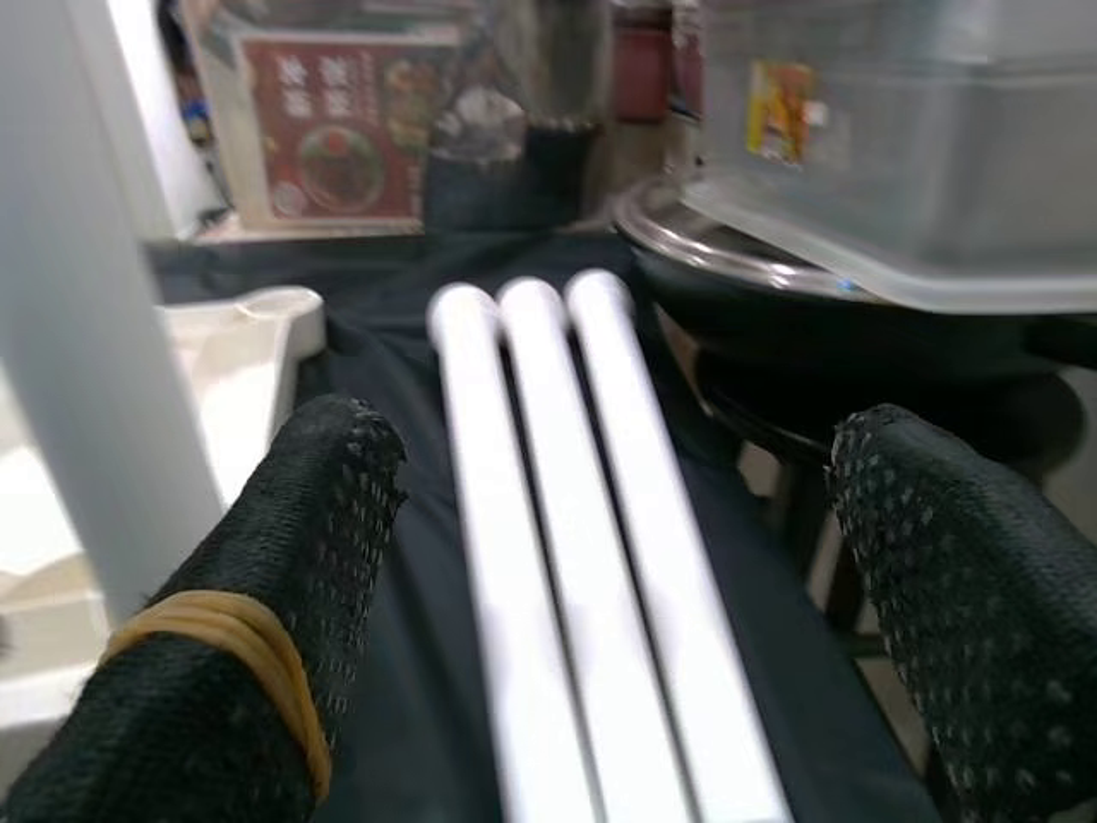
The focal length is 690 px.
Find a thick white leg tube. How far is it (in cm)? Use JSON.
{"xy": [729, 762], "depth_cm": 22.6}
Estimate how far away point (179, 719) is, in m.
0.053
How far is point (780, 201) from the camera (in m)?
0.461
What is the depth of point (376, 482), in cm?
8.8
